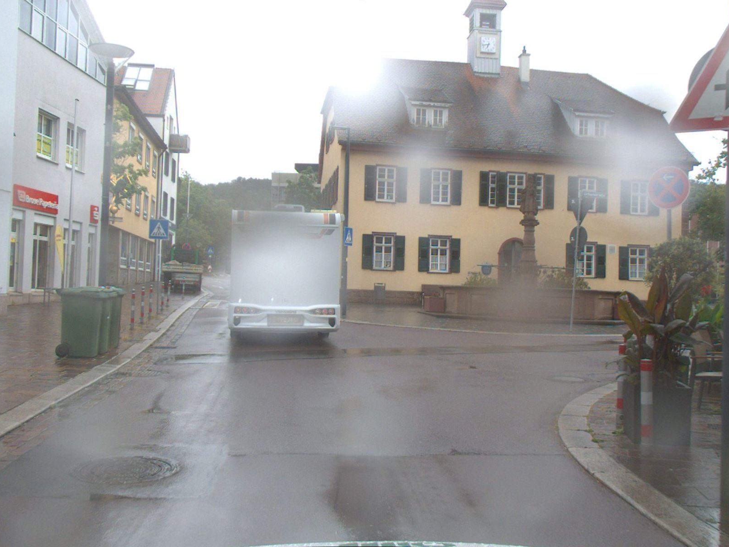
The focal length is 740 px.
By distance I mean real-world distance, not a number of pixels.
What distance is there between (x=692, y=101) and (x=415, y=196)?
1167 inches

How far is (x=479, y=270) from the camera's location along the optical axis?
115 feet

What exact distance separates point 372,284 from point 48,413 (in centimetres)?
2683

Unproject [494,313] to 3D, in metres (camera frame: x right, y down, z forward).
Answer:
(4.25, 1.25, 24.14)

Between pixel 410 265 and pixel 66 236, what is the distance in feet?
49.2

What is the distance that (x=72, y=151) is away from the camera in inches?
1113

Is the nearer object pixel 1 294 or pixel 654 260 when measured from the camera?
pixel 654 260

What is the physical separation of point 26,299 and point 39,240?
229 cm

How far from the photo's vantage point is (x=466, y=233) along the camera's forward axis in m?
34.9

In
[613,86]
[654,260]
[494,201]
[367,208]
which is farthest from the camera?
[494,201]

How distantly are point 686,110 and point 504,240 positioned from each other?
3044 centimetres

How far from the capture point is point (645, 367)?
633 centimetres

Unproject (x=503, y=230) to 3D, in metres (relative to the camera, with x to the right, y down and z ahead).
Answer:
(6.66, -1.94, 35.19)

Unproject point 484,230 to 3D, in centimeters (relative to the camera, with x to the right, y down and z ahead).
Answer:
(571, -193, 3503)

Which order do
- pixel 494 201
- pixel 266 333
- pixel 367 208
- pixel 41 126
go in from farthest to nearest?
pixel 494 201, pixel 367 208, pixel 41 126, pixel 266 333

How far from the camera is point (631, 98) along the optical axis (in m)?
5.20

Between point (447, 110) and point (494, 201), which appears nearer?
point (447, 110)

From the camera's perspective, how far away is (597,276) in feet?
117

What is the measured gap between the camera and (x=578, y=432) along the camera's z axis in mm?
7143

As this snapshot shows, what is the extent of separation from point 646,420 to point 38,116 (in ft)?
80.1

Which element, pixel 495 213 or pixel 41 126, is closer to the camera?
pixel 41 126

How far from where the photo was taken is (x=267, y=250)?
14.4 metres

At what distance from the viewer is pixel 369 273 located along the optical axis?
1347 inches
